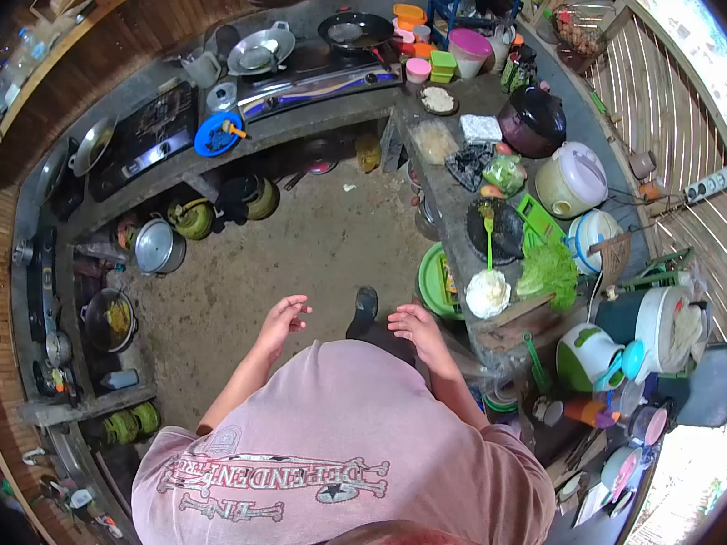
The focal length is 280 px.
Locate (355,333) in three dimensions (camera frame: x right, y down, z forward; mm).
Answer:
(-38, 306, 1383)

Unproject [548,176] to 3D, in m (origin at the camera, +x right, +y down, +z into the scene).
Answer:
(0.749, -0.379, 0.892)

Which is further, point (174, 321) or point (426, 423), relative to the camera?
point (174, 321)

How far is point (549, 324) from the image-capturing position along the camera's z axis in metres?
0.762

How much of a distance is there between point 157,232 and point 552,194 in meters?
2.247

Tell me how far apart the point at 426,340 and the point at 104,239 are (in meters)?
2.338

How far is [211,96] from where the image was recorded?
102.1 centimetres

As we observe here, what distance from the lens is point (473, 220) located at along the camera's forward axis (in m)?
0.931

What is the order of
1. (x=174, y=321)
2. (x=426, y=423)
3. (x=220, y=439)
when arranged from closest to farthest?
1. (x=220, y=439)
2. (x=426, y=423)
3. (x=174, y=321)

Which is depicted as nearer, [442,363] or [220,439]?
[220,439]

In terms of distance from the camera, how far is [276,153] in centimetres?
163.0

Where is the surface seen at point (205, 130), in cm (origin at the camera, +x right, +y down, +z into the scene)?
(-72.8, -64.8, 100.7)

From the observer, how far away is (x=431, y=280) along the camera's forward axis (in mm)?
1319

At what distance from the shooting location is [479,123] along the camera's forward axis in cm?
98.1

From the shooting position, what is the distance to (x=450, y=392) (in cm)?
51.2

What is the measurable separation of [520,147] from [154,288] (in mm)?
2413

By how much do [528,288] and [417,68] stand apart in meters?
1.069

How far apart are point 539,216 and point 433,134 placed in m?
0.548

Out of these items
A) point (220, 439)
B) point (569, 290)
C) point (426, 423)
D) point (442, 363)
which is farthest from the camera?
point (569, 290)

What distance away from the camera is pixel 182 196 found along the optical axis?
141.4 centimetres

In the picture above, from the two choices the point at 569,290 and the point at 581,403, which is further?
the point at 569,290

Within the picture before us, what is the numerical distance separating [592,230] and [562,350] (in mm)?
528

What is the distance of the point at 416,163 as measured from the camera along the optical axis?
1030 millimetres
